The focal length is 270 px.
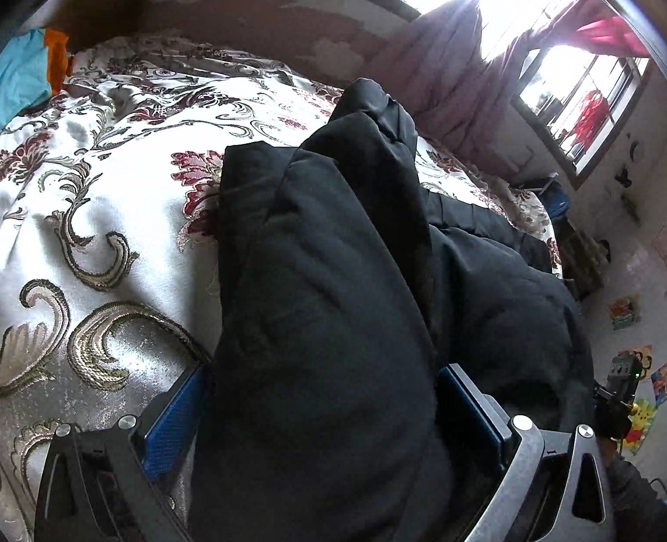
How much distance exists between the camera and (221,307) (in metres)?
0.098

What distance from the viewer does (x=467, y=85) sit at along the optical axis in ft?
2.740

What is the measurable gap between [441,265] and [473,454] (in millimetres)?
100

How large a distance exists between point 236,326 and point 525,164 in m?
1.631

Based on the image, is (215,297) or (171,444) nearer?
(171,444)

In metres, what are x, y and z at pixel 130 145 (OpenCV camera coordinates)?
(-0.146, -0.095, 0.139)

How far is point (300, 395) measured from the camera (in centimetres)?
6.8

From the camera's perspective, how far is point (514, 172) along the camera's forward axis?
3.821 feet

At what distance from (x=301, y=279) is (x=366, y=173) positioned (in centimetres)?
7.2

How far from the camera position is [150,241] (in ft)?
0.313

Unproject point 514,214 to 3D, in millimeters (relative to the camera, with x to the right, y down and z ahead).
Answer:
(826, -273, 1017)

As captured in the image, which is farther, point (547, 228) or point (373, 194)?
point (547, 228)

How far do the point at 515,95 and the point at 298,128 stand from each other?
4.180 feet

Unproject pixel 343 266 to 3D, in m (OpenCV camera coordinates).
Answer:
(0.003, -0.002, 0.091)

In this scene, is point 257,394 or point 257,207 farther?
point 257,207

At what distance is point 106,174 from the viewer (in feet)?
0.353

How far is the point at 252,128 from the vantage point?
0.225 metres

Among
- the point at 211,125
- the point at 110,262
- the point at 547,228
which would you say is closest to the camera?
the point at 110,262

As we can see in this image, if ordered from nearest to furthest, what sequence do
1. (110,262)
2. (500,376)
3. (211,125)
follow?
(110,262), (500,376), (211,125)

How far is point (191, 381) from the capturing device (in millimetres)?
74

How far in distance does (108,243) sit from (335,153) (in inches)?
4.54

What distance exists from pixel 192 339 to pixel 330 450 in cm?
6.1

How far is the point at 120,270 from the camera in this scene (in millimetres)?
82
